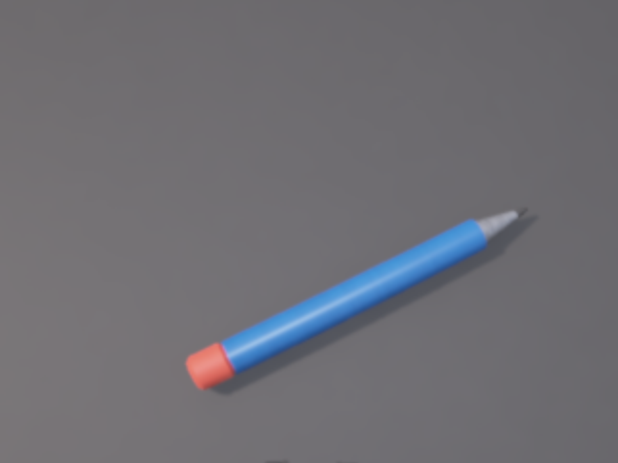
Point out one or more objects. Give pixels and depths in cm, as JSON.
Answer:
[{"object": "pen", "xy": [346, 300], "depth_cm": 14.3}]

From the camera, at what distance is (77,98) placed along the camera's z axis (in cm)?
18.1

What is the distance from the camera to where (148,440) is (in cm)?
13.9

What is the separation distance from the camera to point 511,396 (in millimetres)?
140

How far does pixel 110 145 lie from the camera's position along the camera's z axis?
6.82 inches

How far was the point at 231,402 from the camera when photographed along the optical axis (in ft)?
0.47

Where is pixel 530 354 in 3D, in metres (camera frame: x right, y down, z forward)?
(0.055, 0.031, 0.145)

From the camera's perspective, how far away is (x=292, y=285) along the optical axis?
0.15 meters

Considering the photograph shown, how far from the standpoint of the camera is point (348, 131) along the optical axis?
172 millimetres

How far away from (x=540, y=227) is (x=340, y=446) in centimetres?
7.9

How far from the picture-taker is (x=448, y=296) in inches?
5.97

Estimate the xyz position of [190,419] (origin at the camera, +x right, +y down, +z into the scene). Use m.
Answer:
(-0.029, 0.045, 0.141)
